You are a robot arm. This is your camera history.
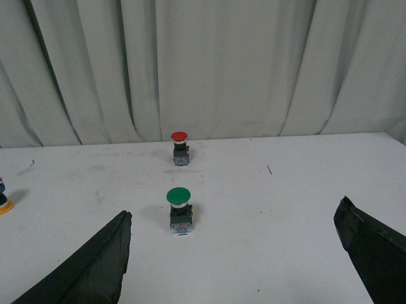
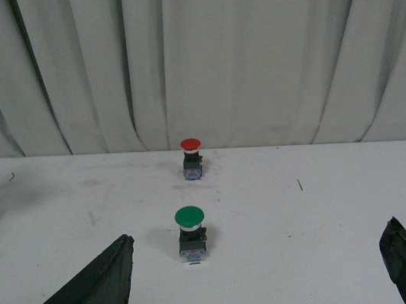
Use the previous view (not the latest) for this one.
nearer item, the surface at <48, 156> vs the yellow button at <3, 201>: The yellow button at <3, 201>.
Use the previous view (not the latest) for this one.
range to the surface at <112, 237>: 8.2 cm.
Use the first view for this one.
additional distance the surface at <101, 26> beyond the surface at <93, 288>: 45.4 cm.
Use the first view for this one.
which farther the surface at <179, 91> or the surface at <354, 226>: The surface at <179, 91>.
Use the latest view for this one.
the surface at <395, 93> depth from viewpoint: 62.3 cm.
